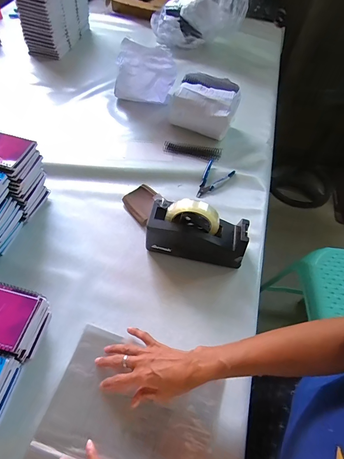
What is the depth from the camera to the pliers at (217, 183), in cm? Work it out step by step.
Edge pixels: (213, 160), (196, 196)
Actual size across the line of sight ≈ 10.4 cm
Size in pixels = √((213 − 196)² + (196 − 160)²) = 40 px
Focal length ≈ 290 px
Depth = focal length × actual size ÷ size in pixels = 290 × 10.4 ÷ 40 = 75.4 cm
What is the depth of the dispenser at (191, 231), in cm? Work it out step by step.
Edge pixels: (147, 220), (248, 242)
Actual size across the line of sight ≈ 21.1 cm
Size in pixels = √((248 − 147)² + (242 − 220)²) = 103 px
Depth = focal length × actual size ÷ size in pixels = 290 × 21.1 ÷ 103 = 59.4 cm
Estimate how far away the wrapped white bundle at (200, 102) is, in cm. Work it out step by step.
Edge pixels: (171, 95), (233, 118)
Actual size across the line of sight ≈ 18.9 cm
Size in pixels = √((233 − 171)² + (118 − 95)²) = 66 px
Depth = focal length × actual size ÷ size in pixels = 290 × 18.9 ÷ 66 = 83.0 cm
